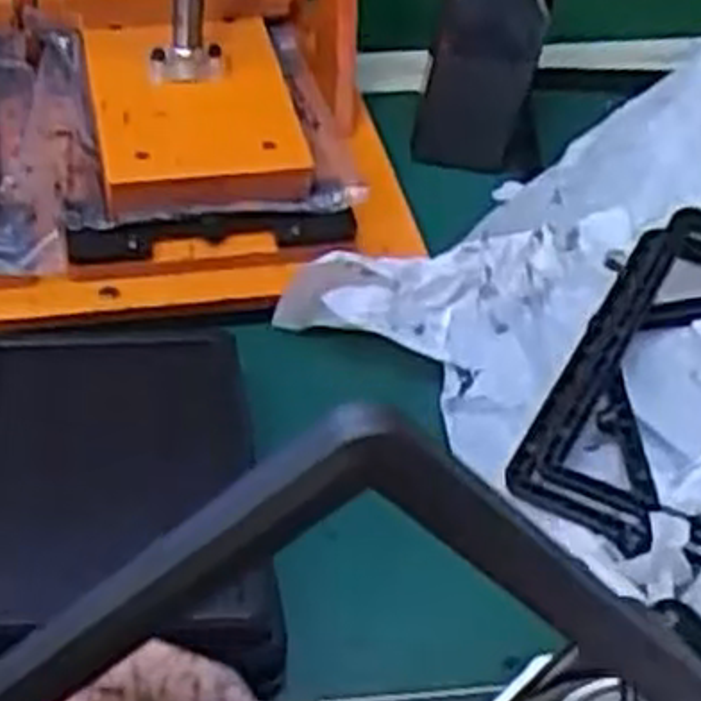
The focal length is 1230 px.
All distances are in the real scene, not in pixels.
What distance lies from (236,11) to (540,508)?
34.6 centimetres

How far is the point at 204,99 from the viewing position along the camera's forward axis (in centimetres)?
63.5

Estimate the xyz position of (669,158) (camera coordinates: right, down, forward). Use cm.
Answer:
(17.4, -10.7, 70.5)

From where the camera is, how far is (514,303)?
24.45 inches

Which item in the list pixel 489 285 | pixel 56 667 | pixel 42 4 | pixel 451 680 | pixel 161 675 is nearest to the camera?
pixel 56 667

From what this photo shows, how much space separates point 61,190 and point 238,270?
0.10 m

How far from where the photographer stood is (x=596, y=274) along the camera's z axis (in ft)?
2.04

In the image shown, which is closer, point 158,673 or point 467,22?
point 158,673

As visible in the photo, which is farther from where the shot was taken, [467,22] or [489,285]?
[467,22]

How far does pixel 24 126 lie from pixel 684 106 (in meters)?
0.36

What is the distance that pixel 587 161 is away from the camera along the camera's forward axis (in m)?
0.69

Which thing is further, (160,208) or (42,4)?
(42,4)

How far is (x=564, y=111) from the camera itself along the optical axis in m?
0.79

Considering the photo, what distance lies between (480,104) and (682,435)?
8.84 inches

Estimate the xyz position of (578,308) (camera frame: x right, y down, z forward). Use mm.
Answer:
(110, -21, 625)

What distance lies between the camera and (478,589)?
510 mm

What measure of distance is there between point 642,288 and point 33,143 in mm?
304

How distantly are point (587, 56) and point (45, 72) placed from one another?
35.5cm

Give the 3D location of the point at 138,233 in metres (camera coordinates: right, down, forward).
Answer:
(-0.105, -0.058, 0.599)

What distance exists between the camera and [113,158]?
1.951ft

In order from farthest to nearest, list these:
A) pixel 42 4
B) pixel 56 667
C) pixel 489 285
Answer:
pixel 42 4
pixel 489 285
pixel 56 667

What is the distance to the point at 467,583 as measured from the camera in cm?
51.2

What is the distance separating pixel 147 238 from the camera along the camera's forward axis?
599mm
